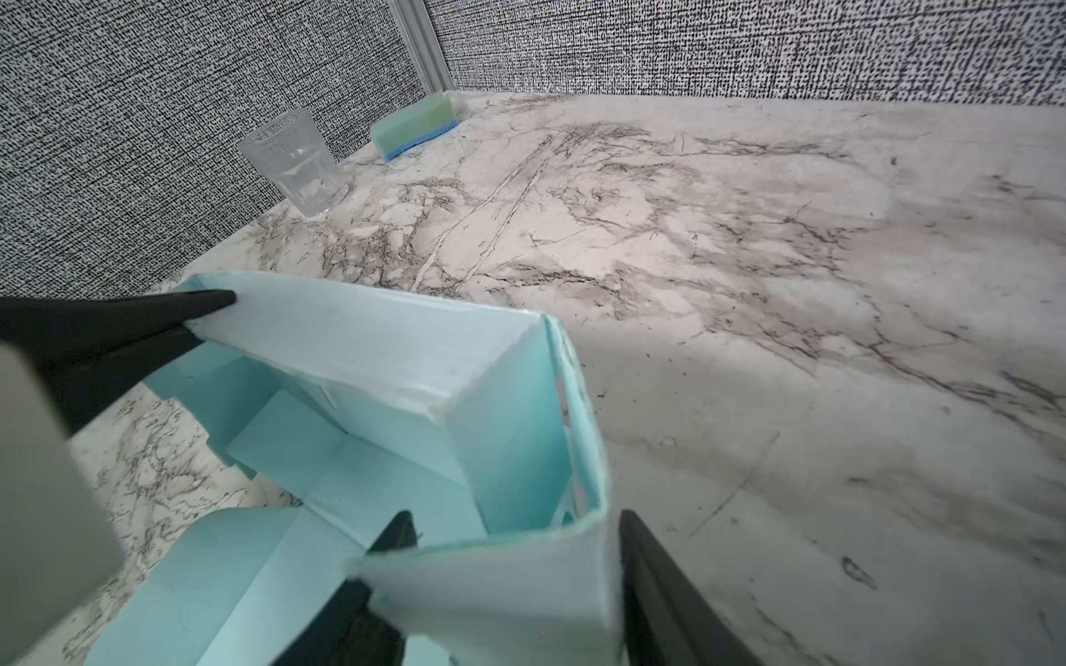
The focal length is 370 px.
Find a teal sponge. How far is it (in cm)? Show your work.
Location: (415, 126)
Opposite edges: (375, 144), (451, 106)
Size in pixels = √((451 − 375)² + (144 − 106)²) = 85 px
Actual size ≈ 10.8 cm
Depth = focal length × actual size / size in pixels = 370 × 10.8 / 85 = 47.0 cm
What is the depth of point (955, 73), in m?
0.250
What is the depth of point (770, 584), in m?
0.120
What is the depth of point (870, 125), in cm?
24.2
